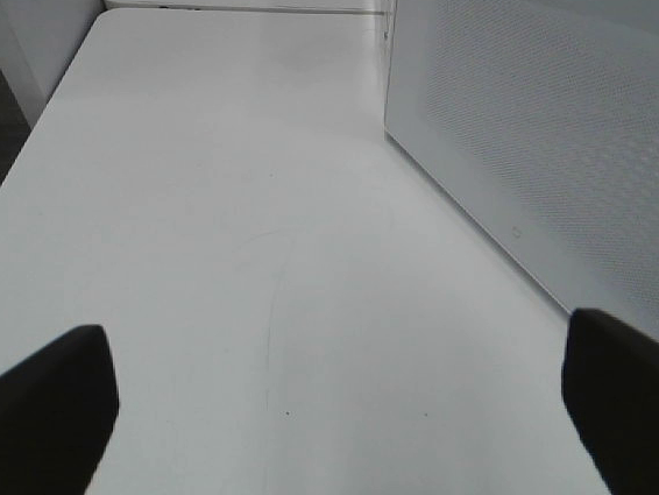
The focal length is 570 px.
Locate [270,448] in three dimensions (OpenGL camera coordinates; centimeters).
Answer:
(-3.6, -12.5, -36.4)

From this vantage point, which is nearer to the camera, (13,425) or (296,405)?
(13,425)

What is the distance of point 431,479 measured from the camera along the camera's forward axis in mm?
352

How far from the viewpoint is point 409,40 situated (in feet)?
1.483

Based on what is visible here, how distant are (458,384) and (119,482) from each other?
21.9 centimetres

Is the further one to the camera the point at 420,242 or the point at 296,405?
the point at 420,242

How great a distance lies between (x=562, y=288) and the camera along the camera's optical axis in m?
0.418

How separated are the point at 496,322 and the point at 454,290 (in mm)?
38

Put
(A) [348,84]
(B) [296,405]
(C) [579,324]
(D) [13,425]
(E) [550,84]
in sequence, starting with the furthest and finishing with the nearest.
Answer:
(A) [348,84] > (B) [296,405] > (E) [550,84] > (C) [579,324] > (D) [13,425]

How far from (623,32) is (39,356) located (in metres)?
0.303

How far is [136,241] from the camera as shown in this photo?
46.8 cm

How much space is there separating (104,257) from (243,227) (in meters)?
0.110

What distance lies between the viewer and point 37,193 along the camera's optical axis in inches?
19.71

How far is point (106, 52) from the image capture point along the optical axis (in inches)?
24.94

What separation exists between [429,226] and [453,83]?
117 millimetres

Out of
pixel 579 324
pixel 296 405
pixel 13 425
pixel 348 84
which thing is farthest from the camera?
pixel 348 84

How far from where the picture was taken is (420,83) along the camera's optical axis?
1.512 feet

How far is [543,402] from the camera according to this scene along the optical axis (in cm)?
38.1

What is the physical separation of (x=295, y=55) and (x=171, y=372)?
1.261 feet

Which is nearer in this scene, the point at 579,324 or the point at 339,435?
the point at 579,324

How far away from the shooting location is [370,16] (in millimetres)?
680

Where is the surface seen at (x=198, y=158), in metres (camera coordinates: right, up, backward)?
(-0.120, 0.081, -0.528)

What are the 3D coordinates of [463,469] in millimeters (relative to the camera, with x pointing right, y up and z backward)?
(82, -135, -355)
